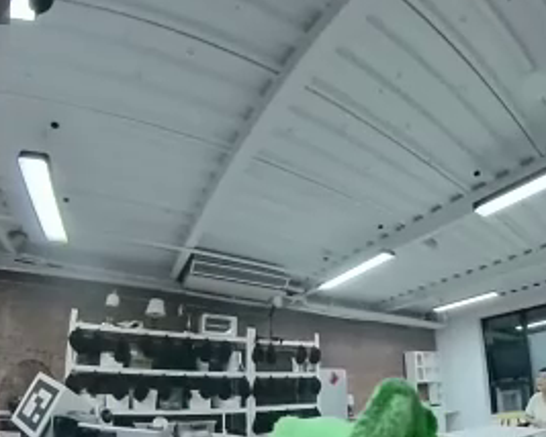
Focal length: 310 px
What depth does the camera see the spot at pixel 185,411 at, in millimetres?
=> 2924 millimetres
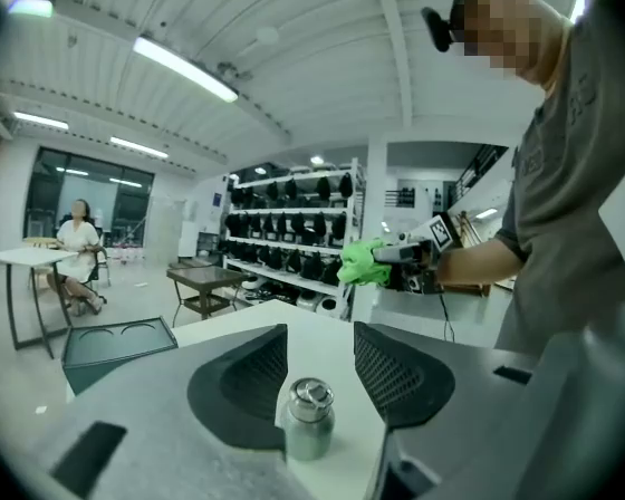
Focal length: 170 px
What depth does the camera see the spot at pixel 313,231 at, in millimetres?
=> 2004 millimetres
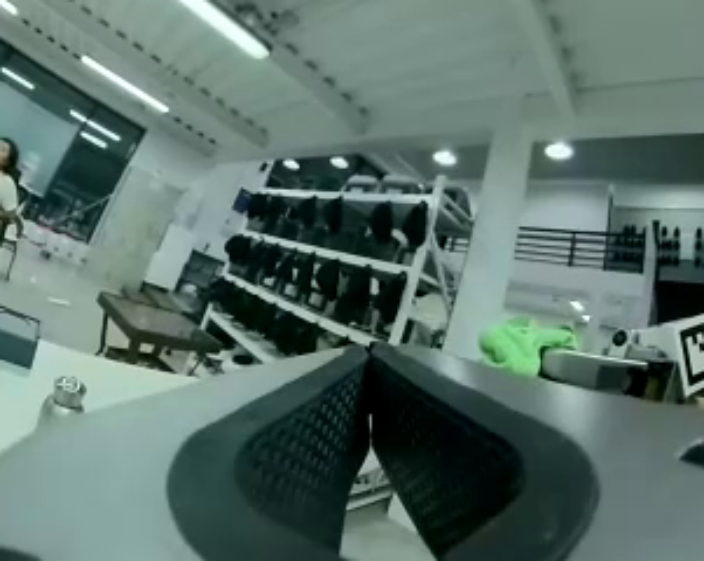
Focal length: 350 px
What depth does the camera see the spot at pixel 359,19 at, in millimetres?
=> 1932 millimetres
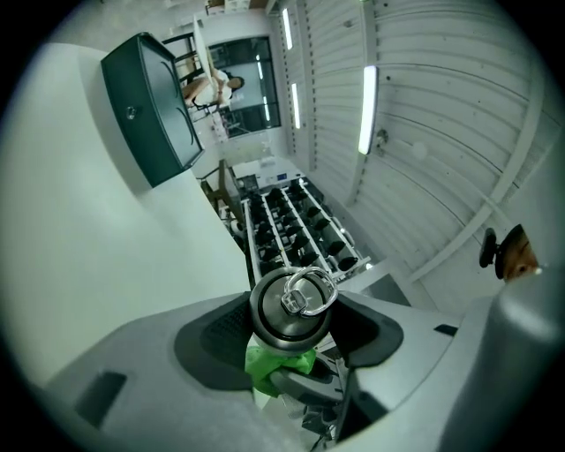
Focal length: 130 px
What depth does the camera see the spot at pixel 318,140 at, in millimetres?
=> 3319 millimetres
